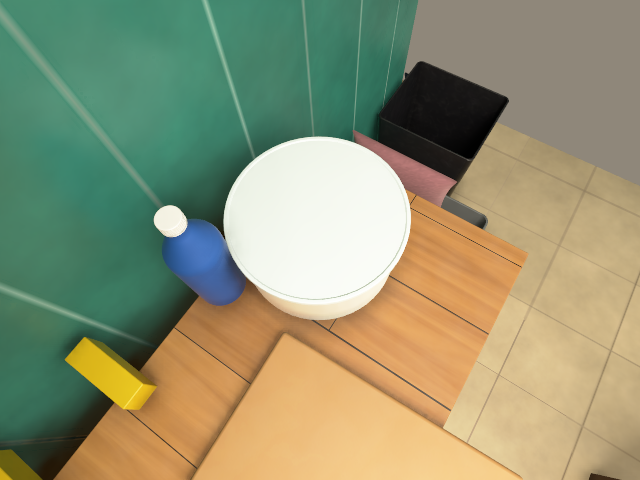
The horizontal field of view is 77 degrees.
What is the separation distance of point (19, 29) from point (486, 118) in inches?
55.87

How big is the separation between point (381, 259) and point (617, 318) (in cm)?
144.0

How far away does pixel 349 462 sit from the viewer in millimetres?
538

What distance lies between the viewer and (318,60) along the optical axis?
813 millimetres

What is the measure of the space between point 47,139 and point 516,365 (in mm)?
1538

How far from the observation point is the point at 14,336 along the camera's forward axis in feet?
1.650

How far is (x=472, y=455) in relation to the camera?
1.761 feet

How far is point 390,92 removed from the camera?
1355 mm

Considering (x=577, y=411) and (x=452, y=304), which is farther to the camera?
(x=577, y=411)

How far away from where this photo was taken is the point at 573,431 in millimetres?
1357

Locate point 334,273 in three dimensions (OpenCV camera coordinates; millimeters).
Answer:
(19, 44, 531)

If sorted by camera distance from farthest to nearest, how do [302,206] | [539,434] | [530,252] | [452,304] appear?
[530,252], [539,434], [452,304], [302,206]

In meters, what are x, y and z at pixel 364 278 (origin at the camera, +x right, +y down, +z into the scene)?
(0.058, 0.051, 0.526)

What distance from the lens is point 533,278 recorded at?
1.576 metres

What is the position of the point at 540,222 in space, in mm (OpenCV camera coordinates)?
(919, -73, 1672)

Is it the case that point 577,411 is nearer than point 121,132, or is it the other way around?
point 121,132

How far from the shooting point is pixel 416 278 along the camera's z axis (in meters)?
0.657

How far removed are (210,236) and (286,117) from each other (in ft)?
1.331

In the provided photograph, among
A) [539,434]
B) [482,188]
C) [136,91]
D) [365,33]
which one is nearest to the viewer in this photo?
[136,91]

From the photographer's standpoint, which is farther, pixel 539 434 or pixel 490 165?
pixel 490 165

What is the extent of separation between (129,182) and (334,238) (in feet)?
0.937

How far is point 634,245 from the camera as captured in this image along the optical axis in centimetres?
161.7

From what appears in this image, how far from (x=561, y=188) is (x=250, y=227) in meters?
1.647
